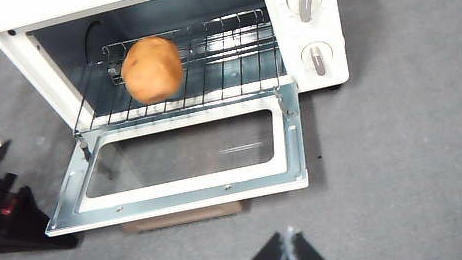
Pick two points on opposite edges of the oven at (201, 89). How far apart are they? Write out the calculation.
Actual span ≈ 36.0 cm
Endpoints: (69, 128), (344, 49)
Apparent span = √((344 − 69)² + (128 − 49)²) = 286 px
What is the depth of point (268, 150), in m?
0.55
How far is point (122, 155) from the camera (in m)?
0.60
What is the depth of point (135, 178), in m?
0.57
